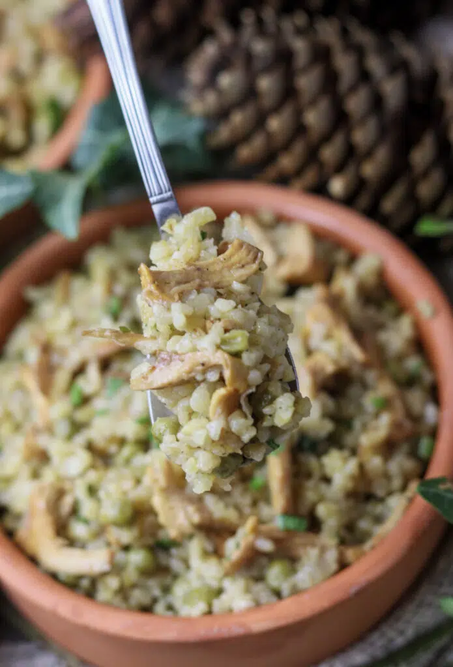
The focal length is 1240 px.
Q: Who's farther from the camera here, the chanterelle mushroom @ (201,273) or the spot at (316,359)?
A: The spot at (316,359)
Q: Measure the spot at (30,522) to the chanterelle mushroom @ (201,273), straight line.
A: 10 cm
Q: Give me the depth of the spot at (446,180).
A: 43 cm
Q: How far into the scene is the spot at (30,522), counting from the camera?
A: 36 cm
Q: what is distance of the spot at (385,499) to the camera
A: 37 cm
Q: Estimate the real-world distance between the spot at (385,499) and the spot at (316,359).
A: 5 cm
